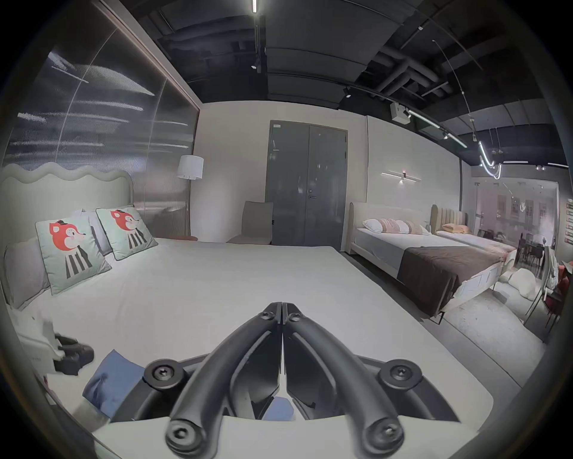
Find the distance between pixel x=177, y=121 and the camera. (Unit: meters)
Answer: 1.88 m
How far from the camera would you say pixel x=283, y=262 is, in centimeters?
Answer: 101 cm
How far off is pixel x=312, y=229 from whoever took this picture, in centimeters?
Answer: 301 cm
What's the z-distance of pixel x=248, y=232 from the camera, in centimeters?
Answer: 201 cm
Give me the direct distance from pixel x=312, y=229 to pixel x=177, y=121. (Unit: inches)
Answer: 114 in
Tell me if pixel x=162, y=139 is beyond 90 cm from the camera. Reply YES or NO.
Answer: YES
